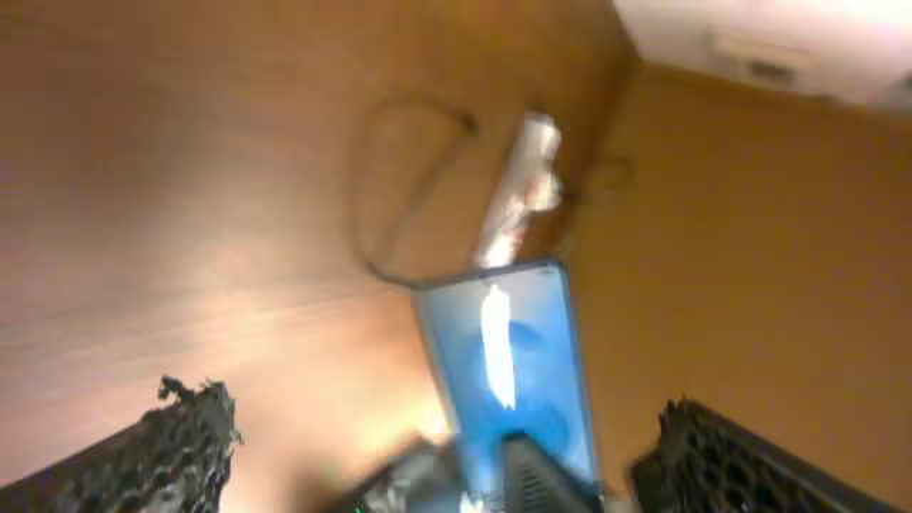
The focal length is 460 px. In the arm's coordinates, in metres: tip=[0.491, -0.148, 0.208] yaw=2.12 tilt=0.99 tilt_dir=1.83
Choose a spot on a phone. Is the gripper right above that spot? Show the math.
Phone: pixel (495, 314)
Spot straight below the gripper: (16, 139)
Error right in the image ≈ 0.104 m
Error up in the image ≈ -0.086 m
Image right, in the arm's axes = (cos(yaw), sin(yaw)) = (cos(2.12), sin(2.12)) = (-0.522, 0.853)
Image up, in the arm's axes = (-sin(yaw), cos(yaw)) = (-0.853, -0.522)
Move = error right × image right + error up × image up = 0.104 × (-0.522, 0.853) + (-0.086) × (-0.853, -0.522) = (0.019, 0.134) m
Target = tip + move = (0.491, -0.148) + (0.019, 0.134) = (0.510, -0.014) m
Length of the move = √(0.019² + 0.134²) = 0.135 m
Lined up (within 0.02 m)? 0.135 ≥ 0.02, so no
